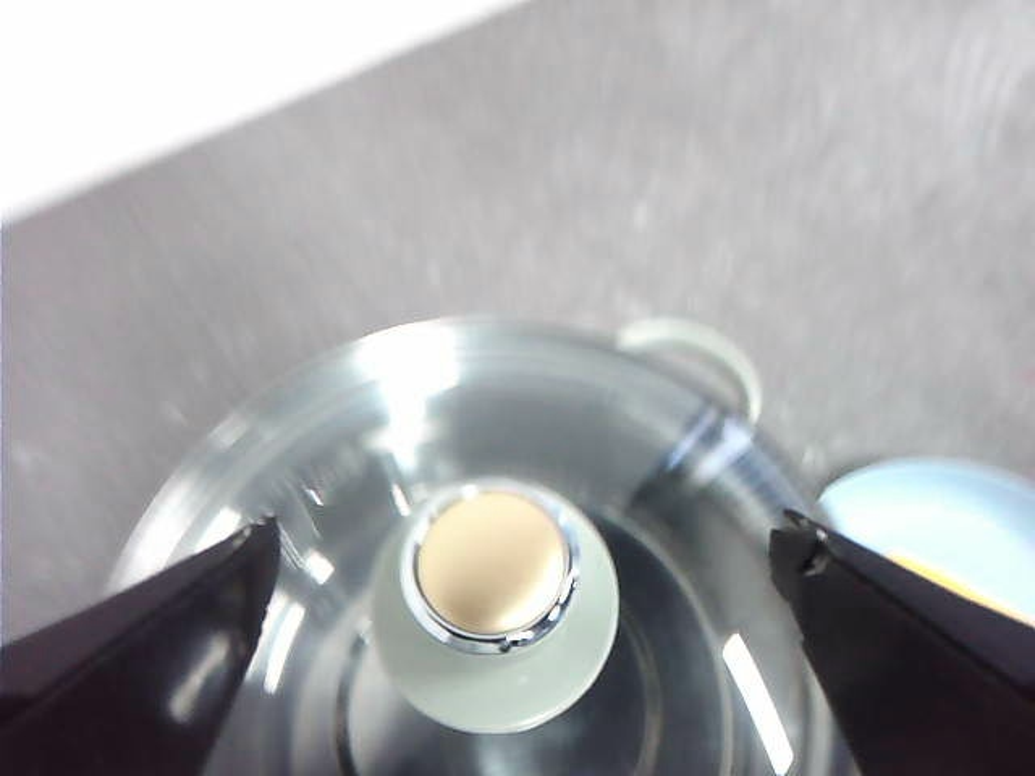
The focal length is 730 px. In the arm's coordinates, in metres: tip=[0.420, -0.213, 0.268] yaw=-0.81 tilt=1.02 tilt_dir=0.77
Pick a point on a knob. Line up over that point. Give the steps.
Knob: pixel (494, 607)
Going straight down, the gripper lands at: (534, 651)
Error right in the picture ~ -0.010 m
Error up in the picture ~ 0.010 m
Picture right, in the arm's axes = (cos(yaw), sin(yaw)) = (cos(-0.81), sin(-0.81)) = (0.689, -0.724)
Picture up, in the arm's axes = (-sin(yaw), cos(yaw)) = (0.724, 0.689)
Move = error right * picture right + error up * picture up = -0.010 * (0.689, -0.724) + 0.010 * (0.724, 0.689) = (0.000, 0.014) m
New position = tip + move = (0.420, -0.213) + (0.000, 0.014) = (0.420, -0.199) m
Distance to move = sqrt(0.000**2 + 0.014**2) = 0.014 m
Lined up before the move (within 0.02 m)? 0.014 < 0.02, so yes
